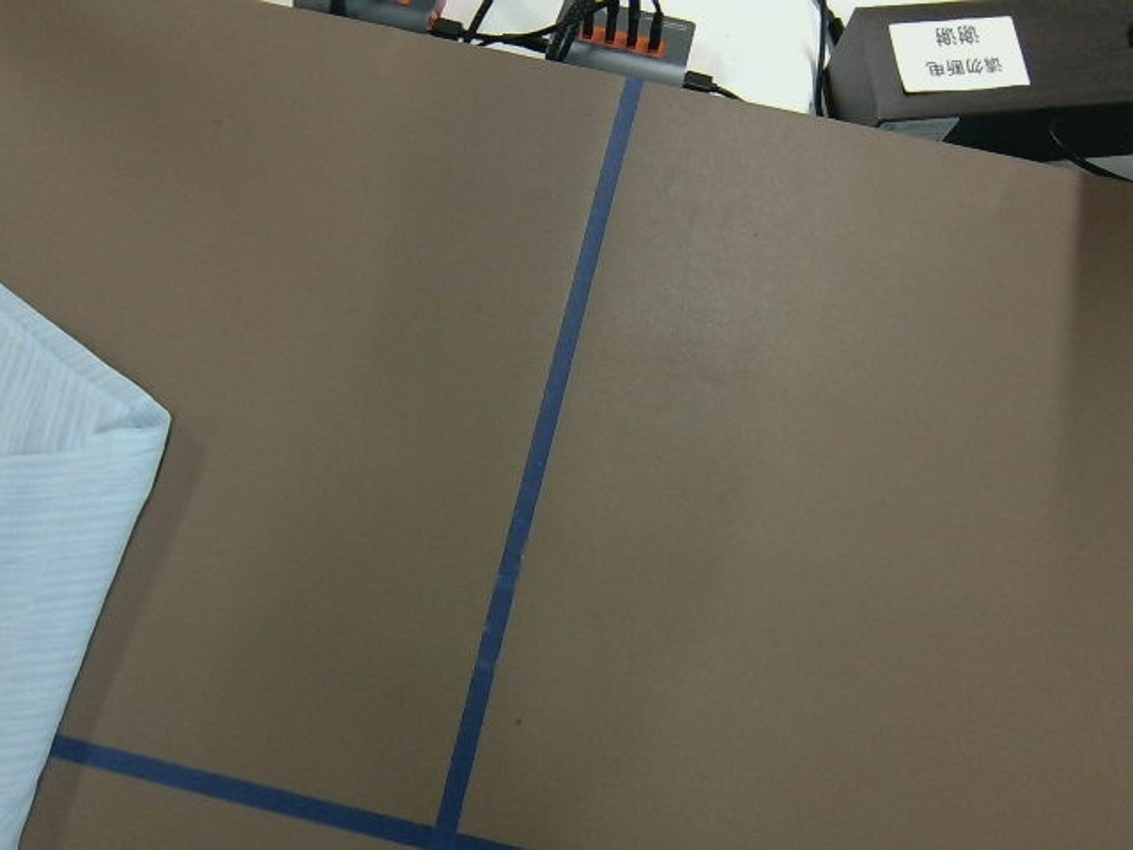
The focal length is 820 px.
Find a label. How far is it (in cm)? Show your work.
Pixel: (965, 54)
Edges: (897, 59), (1020, 50)
Apparent size = √((1020 - 897)² + (59 - 50)²) = 123 px
True size ≈ 7.9 cm
Distance = focal length × true size / apparent size = 820 × 7.9 / 123 = 52.7 cm
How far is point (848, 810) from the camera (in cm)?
37.3
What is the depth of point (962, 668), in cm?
38.8
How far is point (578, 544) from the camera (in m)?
0.40
